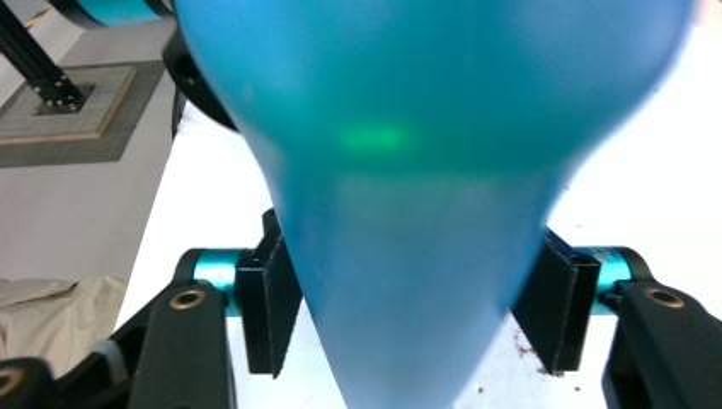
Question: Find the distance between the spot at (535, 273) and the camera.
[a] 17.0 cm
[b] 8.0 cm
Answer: b

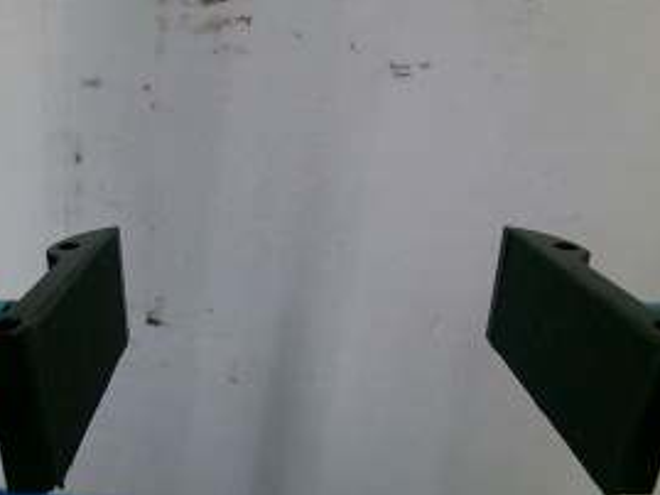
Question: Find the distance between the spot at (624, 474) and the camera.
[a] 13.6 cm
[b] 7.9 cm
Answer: b

